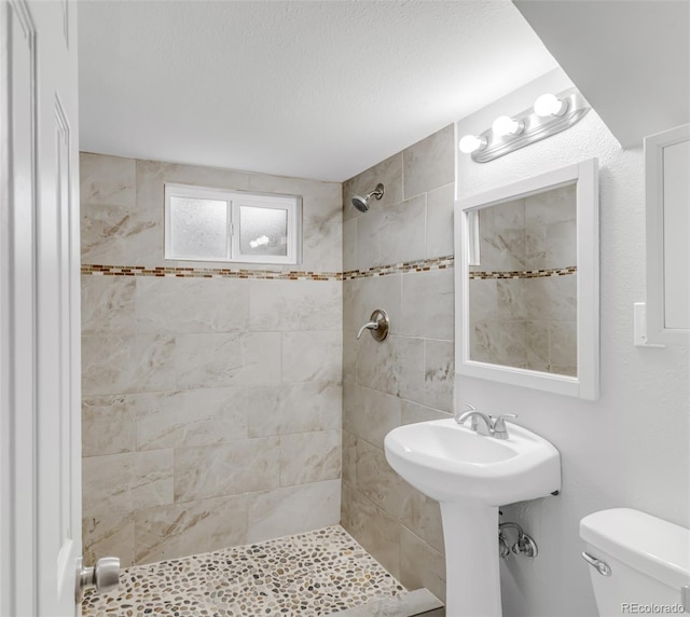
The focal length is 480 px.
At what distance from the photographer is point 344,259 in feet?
10.6

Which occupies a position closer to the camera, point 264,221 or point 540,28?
point 540,28

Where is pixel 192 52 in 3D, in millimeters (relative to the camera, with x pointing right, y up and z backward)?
(-518, 869, -1626)

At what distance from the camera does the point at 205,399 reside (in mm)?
2893

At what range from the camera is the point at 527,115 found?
1820mm

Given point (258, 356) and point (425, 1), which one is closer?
point (425, 1)

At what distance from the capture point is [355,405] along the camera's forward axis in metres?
3.09

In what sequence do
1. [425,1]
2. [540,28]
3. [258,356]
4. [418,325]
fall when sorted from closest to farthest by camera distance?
[540,28], [425,1], [418,325], [258,356]

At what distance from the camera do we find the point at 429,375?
2.39 meters

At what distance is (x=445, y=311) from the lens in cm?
229

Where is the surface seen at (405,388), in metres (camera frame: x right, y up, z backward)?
(0.33, -0.43, -2.57)

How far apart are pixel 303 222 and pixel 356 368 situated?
102 centimetres

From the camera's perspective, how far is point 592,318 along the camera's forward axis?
1571 mm

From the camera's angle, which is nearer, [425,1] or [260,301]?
[425,1]

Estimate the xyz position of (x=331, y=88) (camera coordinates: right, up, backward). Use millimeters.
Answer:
(-53, 869, -1896)

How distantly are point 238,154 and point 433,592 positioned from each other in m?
2.49

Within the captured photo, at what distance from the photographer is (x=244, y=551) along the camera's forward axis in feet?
9.60

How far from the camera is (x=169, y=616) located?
7.64 ft

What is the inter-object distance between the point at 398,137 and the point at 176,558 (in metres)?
2.69

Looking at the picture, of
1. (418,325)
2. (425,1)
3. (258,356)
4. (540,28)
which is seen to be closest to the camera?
(540,28)

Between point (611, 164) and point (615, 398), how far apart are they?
745mm

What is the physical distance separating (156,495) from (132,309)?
1093 millimetres

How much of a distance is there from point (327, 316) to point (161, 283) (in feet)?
3.48
